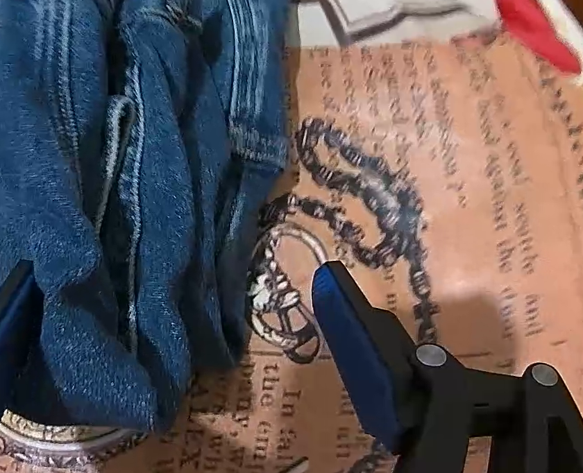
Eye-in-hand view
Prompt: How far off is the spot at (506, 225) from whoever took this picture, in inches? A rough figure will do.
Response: about 7 inches

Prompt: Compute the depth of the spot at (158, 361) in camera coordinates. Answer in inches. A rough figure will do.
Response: about 5 inches

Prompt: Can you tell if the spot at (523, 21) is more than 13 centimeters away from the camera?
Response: yes

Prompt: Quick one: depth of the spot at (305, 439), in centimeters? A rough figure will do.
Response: about 14 centimeters

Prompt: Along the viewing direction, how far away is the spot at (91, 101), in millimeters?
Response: about 130 millimeters

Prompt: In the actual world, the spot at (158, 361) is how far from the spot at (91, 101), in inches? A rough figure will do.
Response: about 4 inches

